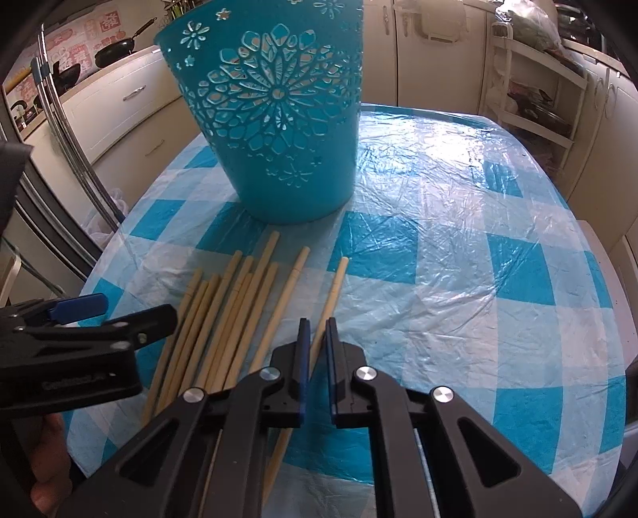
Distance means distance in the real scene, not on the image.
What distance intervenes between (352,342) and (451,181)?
0.549ft

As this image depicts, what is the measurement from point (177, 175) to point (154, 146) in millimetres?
1061

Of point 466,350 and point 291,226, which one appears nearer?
point 466,350

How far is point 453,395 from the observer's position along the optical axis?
6.2 cm

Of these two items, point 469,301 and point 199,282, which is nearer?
point 469,301

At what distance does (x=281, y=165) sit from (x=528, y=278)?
182mm

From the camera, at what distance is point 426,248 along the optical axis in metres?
0.153

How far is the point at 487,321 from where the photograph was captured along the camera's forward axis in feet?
0.381

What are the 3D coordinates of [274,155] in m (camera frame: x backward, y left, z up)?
(-0.129, 0.026, 0.064)

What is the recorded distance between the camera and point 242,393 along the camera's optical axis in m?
0.068

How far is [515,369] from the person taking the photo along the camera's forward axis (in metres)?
0.095

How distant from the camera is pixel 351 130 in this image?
13.9 cm

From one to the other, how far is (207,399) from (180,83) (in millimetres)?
156

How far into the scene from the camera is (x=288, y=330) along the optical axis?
13.3cm

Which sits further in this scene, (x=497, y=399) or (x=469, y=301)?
(x=469, y=301)

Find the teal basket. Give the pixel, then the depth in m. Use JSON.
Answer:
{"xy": [279, 128], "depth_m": 0.114}

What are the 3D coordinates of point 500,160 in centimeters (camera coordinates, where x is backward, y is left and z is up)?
(-20.1, -20.5, 12.0)

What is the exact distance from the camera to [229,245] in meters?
0.178
